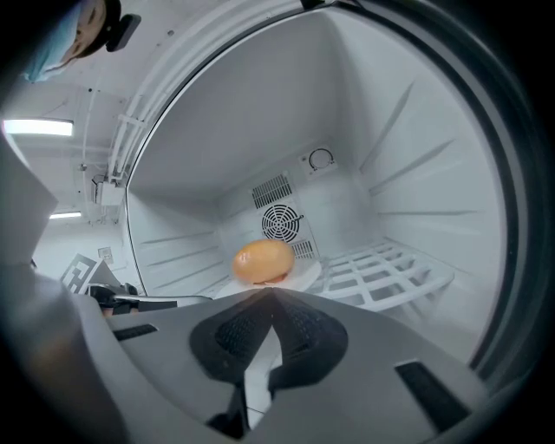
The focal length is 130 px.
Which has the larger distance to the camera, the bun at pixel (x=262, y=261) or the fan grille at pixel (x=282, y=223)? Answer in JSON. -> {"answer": "fan grille"}
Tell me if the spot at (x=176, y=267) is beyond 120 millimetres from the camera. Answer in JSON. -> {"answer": true}
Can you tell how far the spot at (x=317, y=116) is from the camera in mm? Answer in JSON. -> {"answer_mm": 161}
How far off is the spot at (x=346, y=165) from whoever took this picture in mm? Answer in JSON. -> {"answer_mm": 209}
